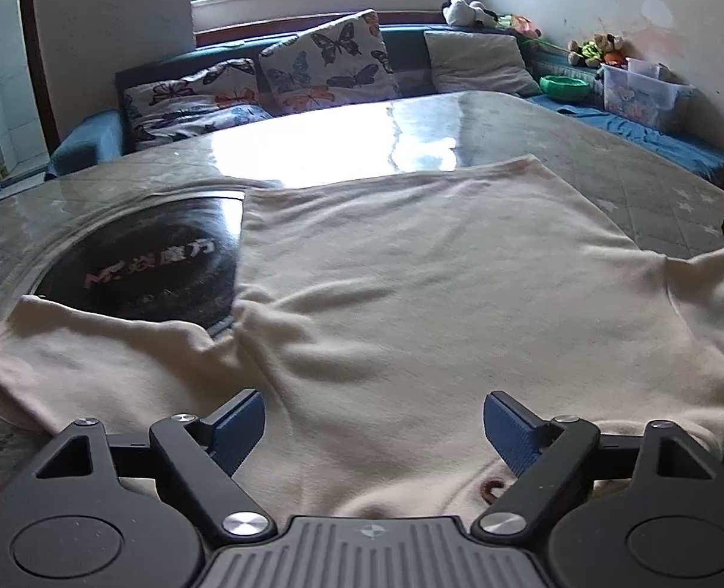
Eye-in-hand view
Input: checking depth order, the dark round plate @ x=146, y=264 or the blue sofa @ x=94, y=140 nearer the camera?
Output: The dark round plate
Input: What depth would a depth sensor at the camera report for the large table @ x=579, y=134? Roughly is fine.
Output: 0.5 m
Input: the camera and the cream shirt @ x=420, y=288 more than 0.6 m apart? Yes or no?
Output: No
